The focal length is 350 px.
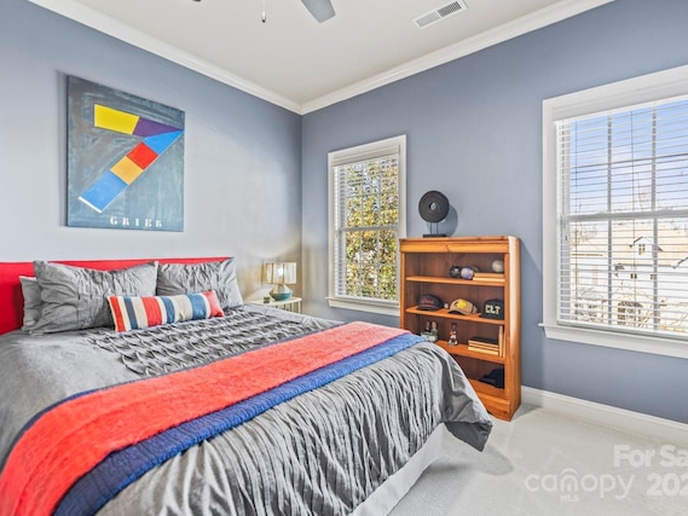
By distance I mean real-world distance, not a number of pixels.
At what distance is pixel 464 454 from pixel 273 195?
3.10 meters

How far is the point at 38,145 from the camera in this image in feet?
8.08

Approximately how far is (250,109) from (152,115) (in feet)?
3.48

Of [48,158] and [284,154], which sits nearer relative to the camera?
[48,158]

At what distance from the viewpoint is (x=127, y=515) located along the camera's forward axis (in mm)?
766

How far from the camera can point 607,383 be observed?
2.38m

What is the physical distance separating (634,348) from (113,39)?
4.39 m

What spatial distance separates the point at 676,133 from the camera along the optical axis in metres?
2.15

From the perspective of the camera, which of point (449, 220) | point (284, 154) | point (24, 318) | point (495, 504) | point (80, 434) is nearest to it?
point (80, 434)

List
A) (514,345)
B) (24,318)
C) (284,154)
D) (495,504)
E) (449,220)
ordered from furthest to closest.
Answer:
(284,154) → (449,220) → (514,345) → (24,318) → (495,504)

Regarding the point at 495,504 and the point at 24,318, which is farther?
the point at 24,318

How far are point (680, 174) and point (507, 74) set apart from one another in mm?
1394

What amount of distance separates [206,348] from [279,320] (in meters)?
0.66

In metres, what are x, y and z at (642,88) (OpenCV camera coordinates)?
(1.92, -1.09, 2.22)

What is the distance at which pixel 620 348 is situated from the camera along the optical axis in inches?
91.7

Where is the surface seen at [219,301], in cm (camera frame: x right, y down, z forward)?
(-100, 35, 285)

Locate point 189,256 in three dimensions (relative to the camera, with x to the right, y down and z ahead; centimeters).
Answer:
(-143, -1, 329)

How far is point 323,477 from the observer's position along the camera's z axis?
1145mm

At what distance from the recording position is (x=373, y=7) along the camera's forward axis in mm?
2548

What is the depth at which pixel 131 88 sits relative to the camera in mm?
2888

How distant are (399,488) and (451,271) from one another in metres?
1.77

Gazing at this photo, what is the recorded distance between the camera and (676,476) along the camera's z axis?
182 centimetres
